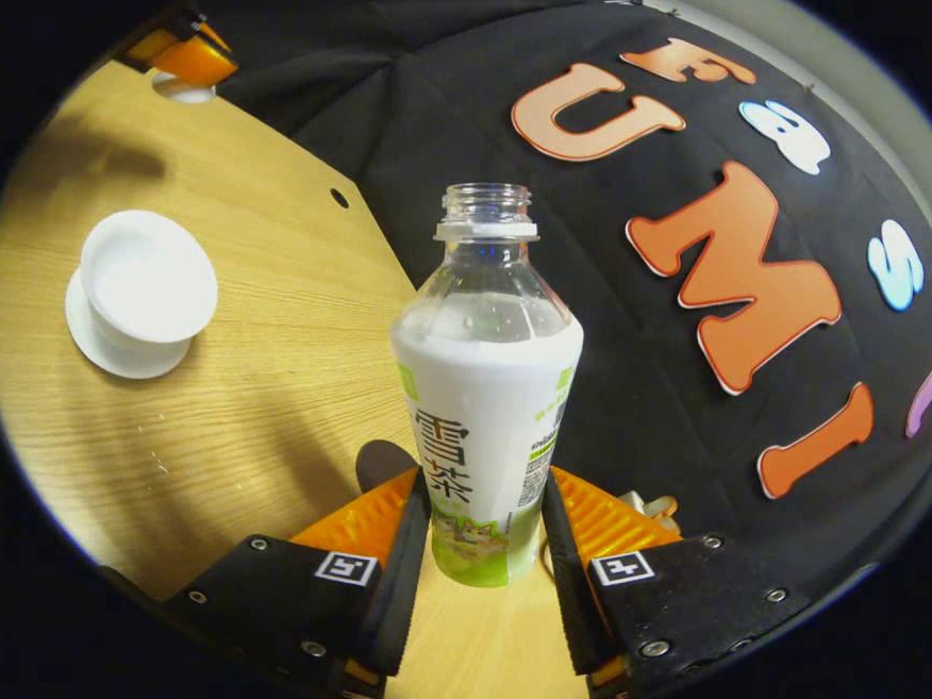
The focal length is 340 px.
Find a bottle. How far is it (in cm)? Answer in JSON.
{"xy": [486, 333], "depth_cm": 8.2}
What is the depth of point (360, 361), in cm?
33.9
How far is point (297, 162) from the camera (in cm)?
51.0
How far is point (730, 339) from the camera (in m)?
0.446
